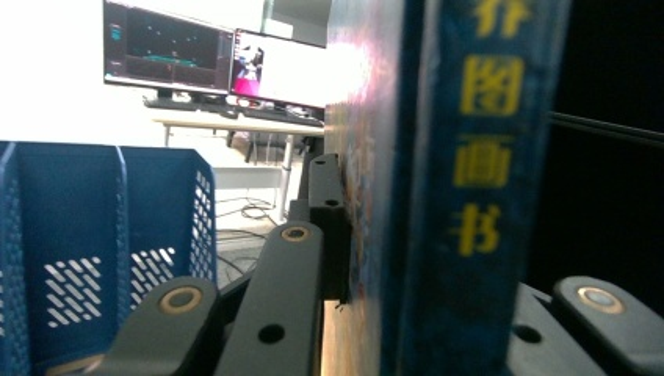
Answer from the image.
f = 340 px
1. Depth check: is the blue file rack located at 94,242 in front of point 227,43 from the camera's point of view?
yes
